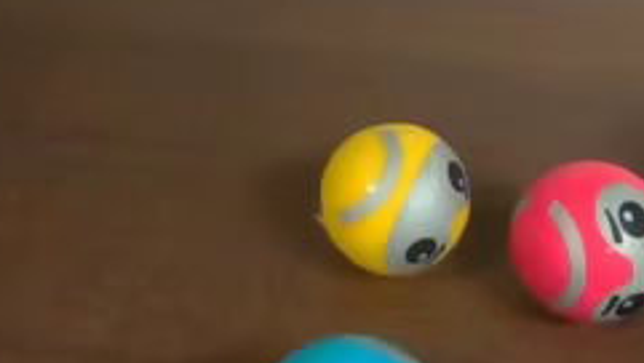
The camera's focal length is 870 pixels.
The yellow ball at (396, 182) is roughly 5.6 cm across.
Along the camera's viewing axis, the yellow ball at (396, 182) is 32.1 cm out.
